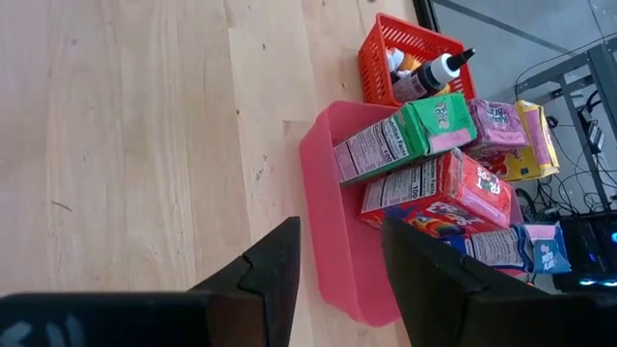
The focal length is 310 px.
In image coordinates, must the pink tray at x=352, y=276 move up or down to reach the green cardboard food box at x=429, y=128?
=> up
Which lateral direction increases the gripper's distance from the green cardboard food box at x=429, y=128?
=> left
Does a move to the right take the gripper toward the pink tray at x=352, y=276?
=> yes
